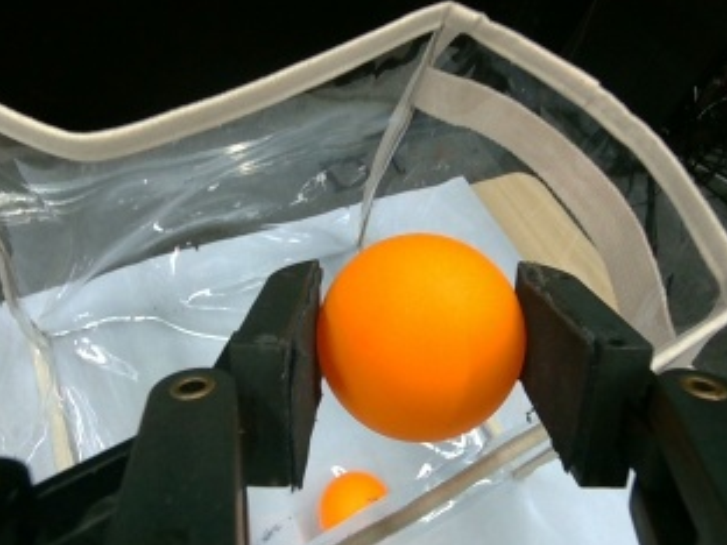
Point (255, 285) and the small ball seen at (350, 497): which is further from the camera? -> point (255, 285)
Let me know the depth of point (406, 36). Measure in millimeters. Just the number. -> 213
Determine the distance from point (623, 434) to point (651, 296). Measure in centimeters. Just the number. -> 16.3
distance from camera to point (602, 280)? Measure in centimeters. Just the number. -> 45.2
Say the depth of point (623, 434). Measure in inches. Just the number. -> 2.8
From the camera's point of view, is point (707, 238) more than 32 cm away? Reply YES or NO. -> NO
